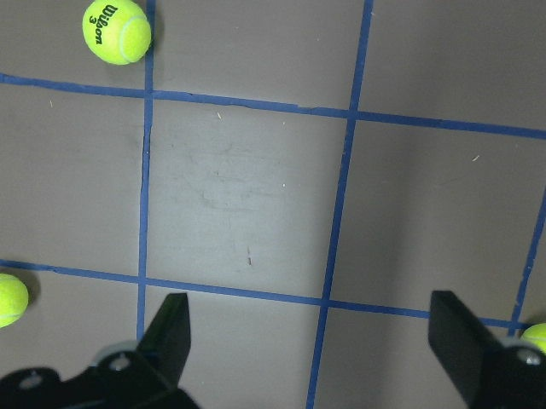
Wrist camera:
Between pixel (237, 101) and pixel (469, 328), the more distant from the lens is pixel (237, 101).
Between pixel (153, 186) and pixel (136, 364), the one lying at greater depth is pixel (153, 186).
From where the picture was taken, pixel (339, 261) is about 0.499 metres away.
In camera coordinates, pixel (370, 347) has a depth of 0.523 metres.
